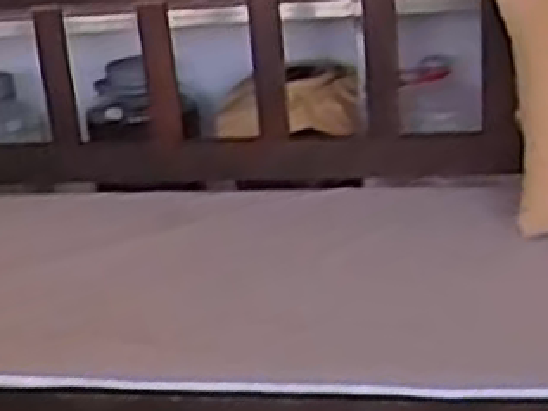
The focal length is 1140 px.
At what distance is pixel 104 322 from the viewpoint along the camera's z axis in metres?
1.70

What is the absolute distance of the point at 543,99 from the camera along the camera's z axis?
1.48 metres

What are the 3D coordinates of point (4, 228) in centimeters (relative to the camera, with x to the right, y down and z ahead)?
(-40.0, 3.4, 167.3)

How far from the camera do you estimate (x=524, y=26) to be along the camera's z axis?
1.45 meters

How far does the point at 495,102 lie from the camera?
157.5cm

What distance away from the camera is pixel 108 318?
1.70 meters

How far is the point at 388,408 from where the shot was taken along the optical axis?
120.7cm

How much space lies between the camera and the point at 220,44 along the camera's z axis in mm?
2237

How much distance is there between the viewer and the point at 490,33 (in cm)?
154.3

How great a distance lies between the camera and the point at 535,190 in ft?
5.03
